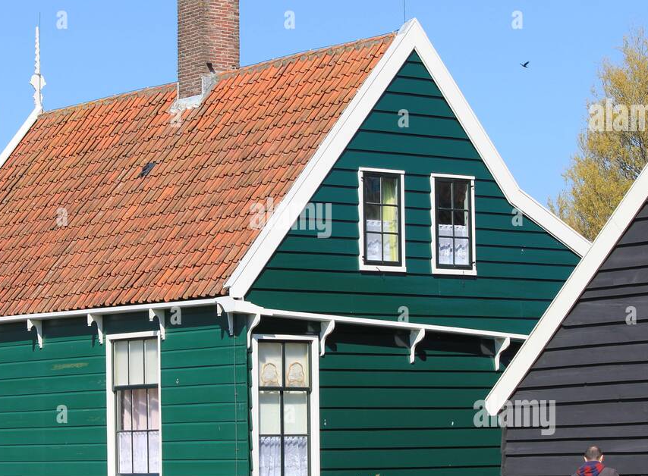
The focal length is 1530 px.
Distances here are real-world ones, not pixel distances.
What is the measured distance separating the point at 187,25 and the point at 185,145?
2.34 m

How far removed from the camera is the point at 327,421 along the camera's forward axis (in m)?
21.7

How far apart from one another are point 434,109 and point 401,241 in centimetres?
220

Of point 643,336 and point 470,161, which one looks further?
point 470,161

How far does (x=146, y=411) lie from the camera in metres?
22.3

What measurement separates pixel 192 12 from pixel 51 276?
5089 mm

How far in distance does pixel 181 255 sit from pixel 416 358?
3.88m

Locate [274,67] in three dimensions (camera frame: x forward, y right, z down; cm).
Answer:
(2495, -81, -279)

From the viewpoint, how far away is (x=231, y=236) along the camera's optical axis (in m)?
21.6

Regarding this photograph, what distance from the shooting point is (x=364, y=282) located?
22388 mm

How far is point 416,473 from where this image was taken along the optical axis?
74.3ft

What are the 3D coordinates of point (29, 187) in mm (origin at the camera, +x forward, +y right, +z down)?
(27681, -5355, -920)

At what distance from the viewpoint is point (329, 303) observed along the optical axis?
21858mm

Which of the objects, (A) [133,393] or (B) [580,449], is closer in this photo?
(B) [580,449]

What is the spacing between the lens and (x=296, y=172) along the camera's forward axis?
21.7m

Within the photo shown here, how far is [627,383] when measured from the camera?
57.9ft

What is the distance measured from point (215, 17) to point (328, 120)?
14.0ft

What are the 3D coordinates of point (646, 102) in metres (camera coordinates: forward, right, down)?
(49.22, 10.36, -4.34)

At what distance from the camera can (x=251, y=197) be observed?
22.0m

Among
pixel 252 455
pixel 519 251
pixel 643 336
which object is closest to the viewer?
pixel 643 336

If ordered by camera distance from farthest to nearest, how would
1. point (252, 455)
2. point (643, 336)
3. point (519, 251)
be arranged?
1. point (519, 251)
2. point (252, 455)
3. point (643, 336)

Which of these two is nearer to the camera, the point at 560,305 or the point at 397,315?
the point at 560,305

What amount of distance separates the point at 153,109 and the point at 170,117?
75 cm
